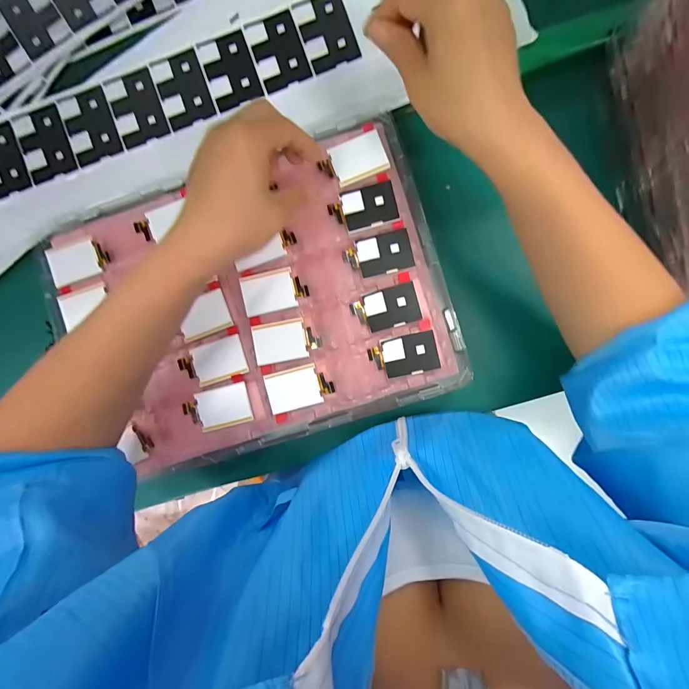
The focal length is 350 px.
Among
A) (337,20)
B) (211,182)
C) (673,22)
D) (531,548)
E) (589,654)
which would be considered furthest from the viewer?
(337,20)

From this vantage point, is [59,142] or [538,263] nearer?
[538,263]

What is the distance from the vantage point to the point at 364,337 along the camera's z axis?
0.308 m

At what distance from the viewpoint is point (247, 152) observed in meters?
0.209

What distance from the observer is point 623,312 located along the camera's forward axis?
23.9 cm

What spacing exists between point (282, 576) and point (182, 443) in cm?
16.4

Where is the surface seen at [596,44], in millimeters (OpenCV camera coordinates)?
(221, -263, 310)

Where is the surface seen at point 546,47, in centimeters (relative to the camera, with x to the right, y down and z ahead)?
(18.3, -26.9, 32.0)

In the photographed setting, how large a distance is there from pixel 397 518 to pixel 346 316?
161mm

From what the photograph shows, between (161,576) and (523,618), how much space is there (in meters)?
0.162

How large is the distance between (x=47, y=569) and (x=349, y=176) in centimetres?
31.9

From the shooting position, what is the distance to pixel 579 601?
125 mm

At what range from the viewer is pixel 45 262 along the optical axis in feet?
1.035

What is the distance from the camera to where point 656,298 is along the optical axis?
0.233m

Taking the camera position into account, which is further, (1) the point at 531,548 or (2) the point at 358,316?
(2) the point at 358,316

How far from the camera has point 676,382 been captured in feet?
0.691

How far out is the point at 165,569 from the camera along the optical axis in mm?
176

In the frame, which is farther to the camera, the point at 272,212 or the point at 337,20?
the point at 337,20

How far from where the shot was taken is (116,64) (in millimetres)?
329

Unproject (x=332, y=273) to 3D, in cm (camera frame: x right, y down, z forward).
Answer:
(-1.0, -6.2, 31.0)

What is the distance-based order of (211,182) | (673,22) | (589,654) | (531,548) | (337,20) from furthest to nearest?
(337,20) > (673,22) > (211,182) > (531,548) > (589,654)

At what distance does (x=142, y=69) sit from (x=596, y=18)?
0.409m
